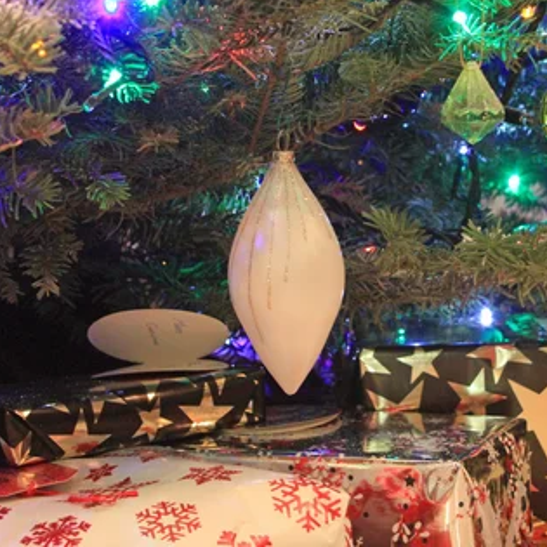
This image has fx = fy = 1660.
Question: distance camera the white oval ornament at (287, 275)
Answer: Looking through the camera, the white oval ornament at (287, 275) is about 905 millimeters away.

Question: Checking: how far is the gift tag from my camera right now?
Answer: The estimated depth of the gift tag from the camera is 1069 millimeters.

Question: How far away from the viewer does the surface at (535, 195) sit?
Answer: The distance between the lens and the surface at (535, 195) is 1493 millimeters.

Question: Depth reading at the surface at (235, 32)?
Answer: The depth of the surface at (235, 32) is 874 millimeters.

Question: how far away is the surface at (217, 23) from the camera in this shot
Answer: The range from the camera to the surface at (217, 23) is 869 millimeters.

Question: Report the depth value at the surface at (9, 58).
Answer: The surface at (9, 58) is at a depth of 761 millimeters.

